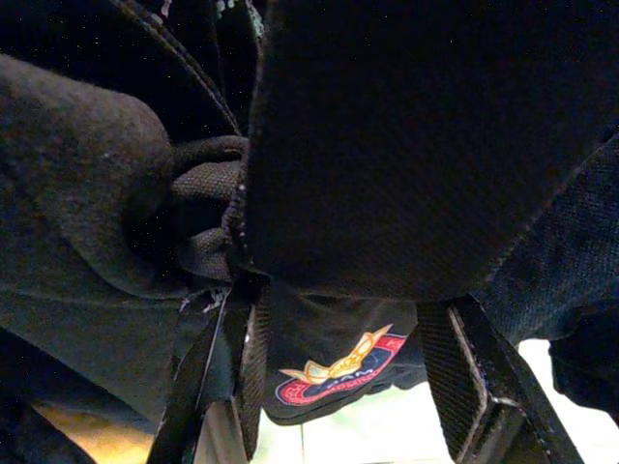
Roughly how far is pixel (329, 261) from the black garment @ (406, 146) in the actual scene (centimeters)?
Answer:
I get 2.6 cm.
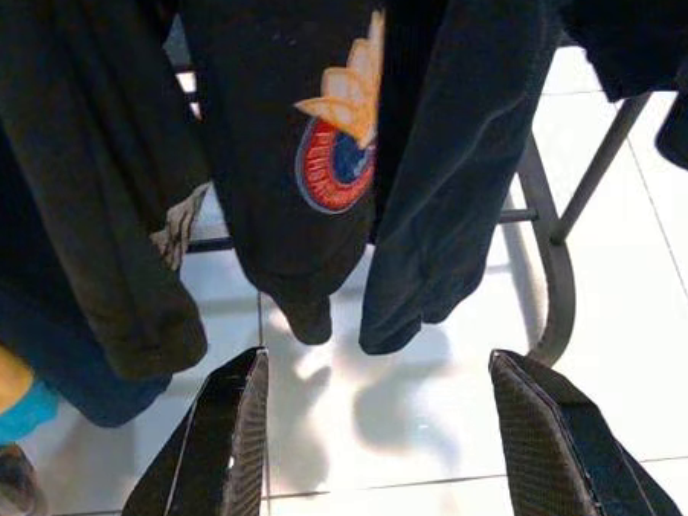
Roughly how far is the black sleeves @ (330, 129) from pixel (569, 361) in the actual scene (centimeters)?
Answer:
I get 63.6 cm.
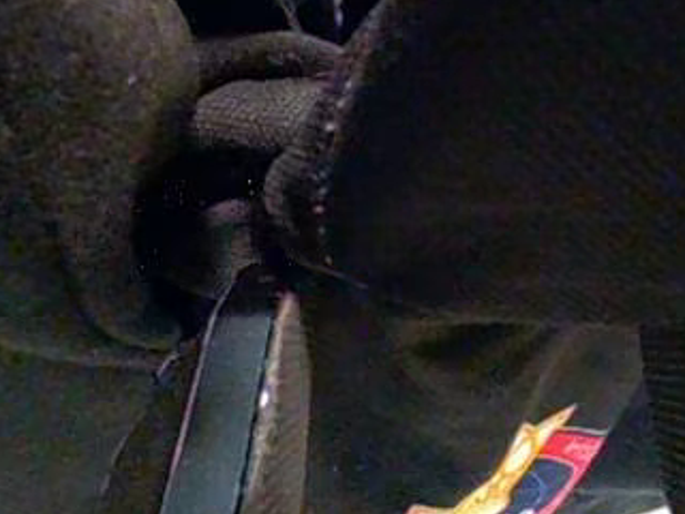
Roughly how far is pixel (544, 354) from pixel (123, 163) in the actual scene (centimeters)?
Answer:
I get 7.3 cm.
